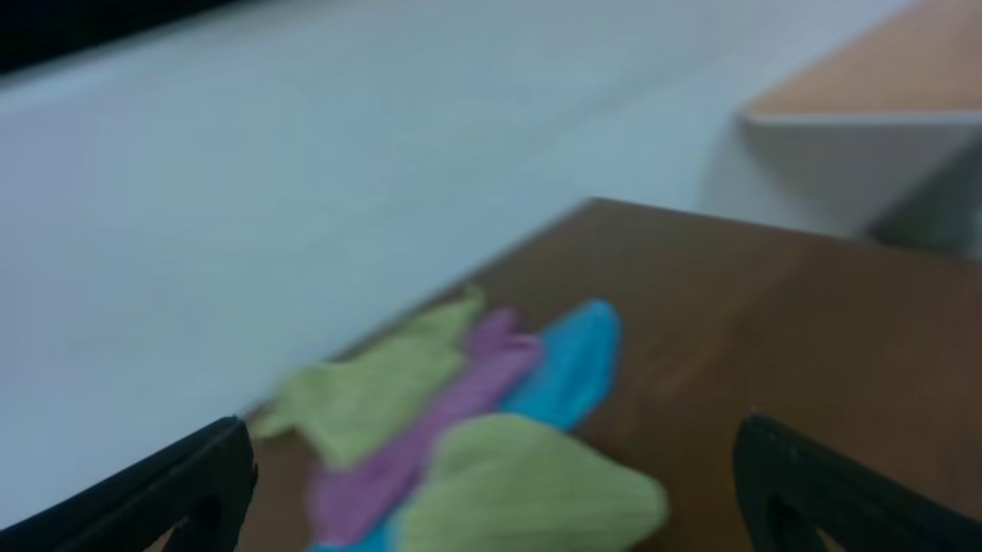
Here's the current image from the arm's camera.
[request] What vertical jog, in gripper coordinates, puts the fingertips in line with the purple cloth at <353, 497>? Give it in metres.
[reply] down by 0.20 m
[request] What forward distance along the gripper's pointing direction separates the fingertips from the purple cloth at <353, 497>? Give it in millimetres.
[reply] 169 mm
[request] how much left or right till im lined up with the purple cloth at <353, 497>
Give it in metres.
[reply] left by 0.09 m
